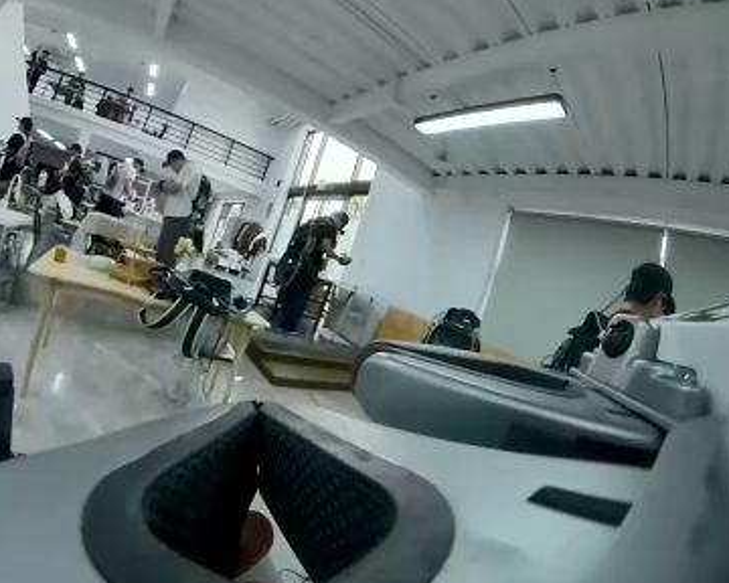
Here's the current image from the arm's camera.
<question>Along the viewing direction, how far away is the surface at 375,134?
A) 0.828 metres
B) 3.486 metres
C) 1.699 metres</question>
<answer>B) 3.486 metres</answer>
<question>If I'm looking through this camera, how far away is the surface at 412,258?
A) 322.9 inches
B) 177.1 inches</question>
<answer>B) 177.1 inches</answer>
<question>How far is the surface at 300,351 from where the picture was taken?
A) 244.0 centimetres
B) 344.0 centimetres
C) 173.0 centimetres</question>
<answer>B) 344.0 centimetres</answer>
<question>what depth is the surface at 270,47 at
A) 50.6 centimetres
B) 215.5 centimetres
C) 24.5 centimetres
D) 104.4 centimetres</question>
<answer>B) 215.5 centimetres</answer>
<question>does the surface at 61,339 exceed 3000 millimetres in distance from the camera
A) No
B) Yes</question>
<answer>A) No</answer>
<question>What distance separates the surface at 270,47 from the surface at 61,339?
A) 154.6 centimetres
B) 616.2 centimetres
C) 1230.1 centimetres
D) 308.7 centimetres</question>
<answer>D) 308.7 centimetres</answer>
